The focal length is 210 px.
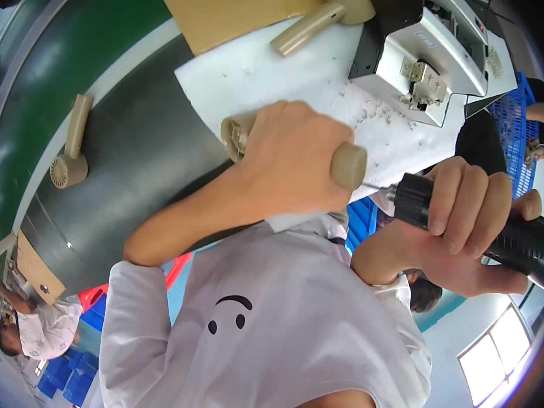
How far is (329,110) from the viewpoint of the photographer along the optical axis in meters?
0.249

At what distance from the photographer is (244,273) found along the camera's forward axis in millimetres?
262

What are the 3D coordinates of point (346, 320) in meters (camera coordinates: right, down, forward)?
(0.092, 0.137, 0.210)

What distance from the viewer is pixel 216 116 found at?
243 mm

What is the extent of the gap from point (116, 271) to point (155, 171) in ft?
0.505

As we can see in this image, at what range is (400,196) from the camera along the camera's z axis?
0.393 ft

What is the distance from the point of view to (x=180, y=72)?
212mm

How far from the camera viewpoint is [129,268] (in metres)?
0.206

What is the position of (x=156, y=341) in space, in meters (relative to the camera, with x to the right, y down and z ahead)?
(-0.107, 0.137, 0.149)

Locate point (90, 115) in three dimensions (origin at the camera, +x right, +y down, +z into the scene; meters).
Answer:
(-0.287, -0.144, 0.220)

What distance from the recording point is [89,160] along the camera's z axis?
0.251m

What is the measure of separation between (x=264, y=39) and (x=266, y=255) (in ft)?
0.963

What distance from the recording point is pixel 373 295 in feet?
0.867

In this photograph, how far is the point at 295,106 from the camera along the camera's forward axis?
0.450 ft
